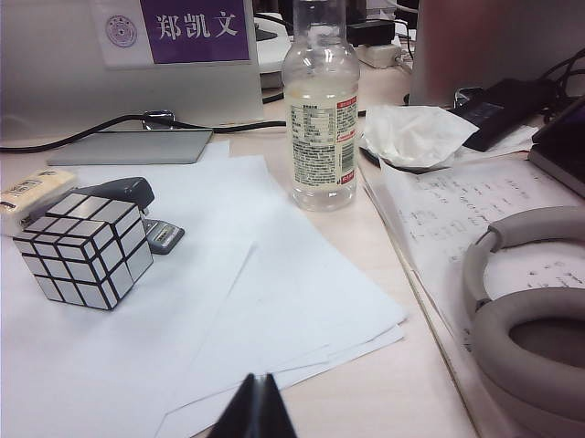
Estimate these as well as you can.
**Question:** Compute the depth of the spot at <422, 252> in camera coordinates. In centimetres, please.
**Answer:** 33.1

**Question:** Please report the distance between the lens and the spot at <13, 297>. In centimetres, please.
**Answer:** 31.3

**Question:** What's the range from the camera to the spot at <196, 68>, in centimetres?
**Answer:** 53.7

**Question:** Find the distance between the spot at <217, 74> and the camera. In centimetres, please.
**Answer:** 54.4

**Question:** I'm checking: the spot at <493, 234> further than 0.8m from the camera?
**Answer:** no

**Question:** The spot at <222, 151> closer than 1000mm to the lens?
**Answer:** yes

